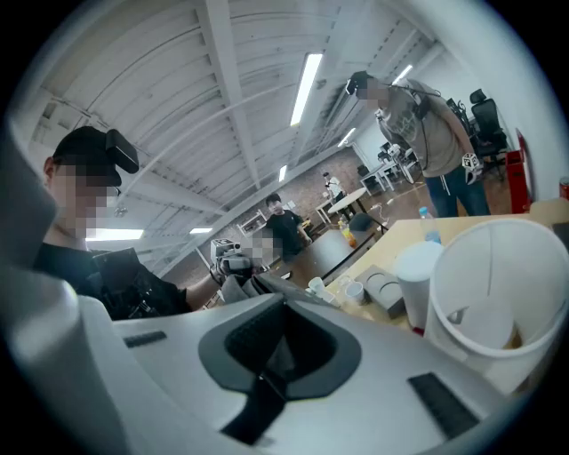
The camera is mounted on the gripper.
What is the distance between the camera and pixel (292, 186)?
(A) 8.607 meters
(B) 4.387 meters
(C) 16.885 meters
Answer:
(B) 4.387 meters
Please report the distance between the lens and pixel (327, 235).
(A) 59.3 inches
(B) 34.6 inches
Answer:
(A) 59.3 inches
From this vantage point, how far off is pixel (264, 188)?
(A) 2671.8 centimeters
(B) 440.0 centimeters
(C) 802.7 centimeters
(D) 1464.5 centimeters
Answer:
(B) 440.0 centimeters
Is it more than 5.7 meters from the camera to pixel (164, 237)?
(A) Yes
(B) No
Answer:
(B) No
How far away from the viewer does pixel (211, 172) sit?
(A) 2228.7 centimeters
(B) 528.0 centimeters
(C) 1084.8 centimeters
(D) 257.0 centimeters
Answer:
(D) 257.0 centimeters
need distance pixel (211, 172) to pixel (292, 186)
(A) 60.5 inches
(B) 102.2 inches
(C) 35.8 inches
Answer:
(B) 102.2 inches
